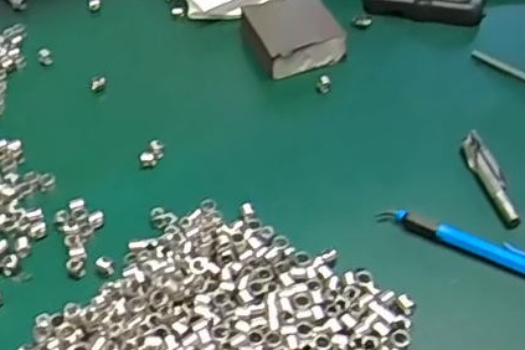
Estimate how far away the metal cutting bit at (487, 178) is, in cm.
49.0
